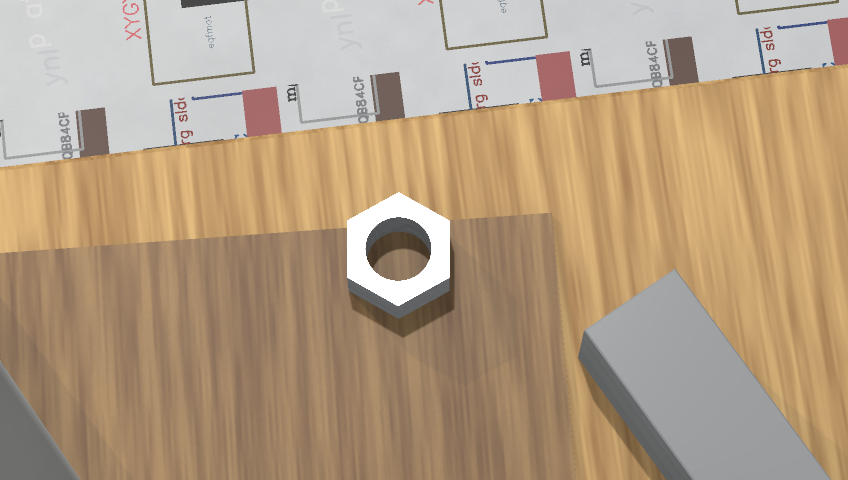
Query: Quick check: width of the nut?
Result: 3.2 cm.
